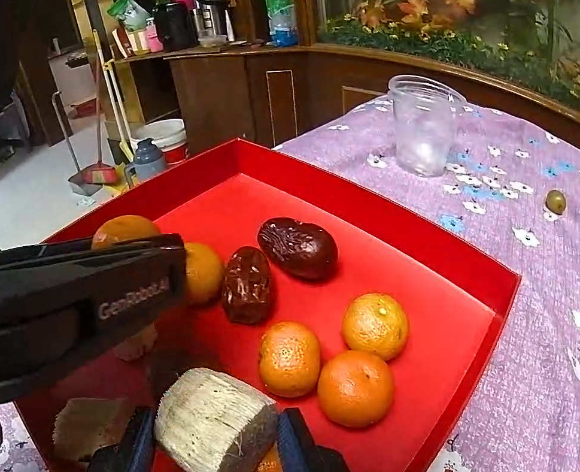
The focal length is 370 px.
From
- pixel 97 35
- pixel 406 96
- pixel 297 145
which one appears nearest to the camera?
pixel 406 96

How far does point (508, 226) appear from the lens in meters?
0.286

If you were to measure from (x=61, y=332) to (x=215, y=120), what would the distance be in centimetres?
162.4

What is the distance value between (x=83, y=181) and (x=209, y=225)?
2145 mm

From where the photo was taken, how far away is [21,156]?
9.465ft

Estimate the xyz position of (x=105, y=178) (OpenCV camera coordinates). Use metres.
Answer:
(-1.058, -0.385, 1.971)

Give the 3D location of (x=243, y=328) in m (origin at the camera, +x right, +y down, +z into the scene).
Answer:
(-0.024, 0.048, 0.187)

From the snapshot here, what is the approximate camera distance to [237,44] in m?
1.395

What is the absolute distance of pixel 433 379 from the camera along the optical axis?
167 millimetres

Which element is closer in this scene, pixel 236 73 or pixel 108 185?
pixel 236 73

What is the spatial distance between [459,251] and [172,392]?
7.16 inches

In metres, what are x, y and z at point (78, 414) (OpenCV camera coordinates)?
(-0.082, 0.068, 0.113)

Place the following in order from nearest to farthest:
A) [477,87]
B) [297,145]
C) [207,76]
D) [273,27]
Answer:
[297,145]
[477,87]
[273,27]
[207,76]

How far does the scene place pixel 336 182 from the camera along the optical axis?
25.5 cm

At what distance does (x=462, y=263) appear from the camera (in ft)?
0.693

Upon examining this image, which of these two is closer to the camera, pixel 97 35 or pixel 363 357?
pixel 363 357

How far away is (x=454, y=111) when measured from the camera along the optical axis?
1.043ft

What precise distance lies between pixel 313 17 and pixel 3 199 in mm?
2428

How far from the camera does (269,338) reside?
15.1cm

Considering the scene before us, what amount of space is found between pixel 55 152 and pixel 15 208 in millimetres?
931

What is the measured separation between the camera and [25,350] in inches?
1.96

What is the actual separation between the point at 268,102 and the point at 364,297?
54.88 inches
